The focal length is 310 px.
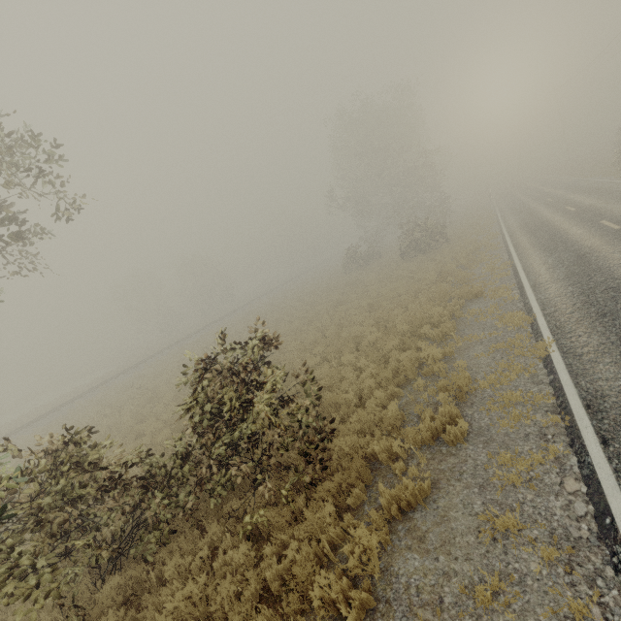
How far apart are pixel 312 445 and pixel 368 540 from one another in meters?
1.94

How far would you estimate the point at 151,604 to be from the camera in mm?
5434

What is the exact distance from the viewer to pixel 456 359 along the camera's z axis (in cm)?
902

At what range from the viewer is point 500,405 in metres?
6.43

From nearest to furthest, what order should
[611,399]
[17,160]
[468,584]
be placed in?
[468,584], [611,399], [17,160]

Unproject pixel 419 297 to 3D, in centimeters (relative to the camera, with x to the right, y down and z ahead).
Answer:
(562, -68, 1600)

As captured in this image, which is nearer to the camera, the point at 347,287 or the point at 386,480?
the point at 386,480

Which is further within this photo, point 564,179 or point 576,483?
point 564,179

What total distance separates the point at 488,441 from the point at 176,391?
1606cm

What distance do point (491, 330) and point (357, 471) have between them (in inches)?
256

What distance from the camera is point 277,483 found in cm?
705

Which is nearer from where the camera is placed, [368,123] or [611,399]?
[611,399]

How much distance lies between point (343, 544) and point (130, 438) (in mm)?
12011

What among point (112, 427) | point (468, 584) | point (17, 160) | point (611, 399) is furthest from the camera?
point (112, 427)

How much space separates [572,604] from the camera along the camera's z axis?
327 cm

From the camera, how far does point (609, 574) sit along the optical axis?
3.44 m

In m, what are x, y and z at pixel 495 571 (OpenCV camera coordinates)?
(2.27, 3.20, 3.82)

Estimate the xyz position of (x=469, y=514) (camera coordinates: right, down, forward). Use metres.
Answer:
(2.41, 3.10, 4.72)

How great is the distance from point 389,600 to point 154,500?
458 centimetres

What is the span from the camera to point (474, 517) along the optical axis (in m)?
4.64

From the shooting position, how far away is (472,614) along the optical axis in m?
3.63
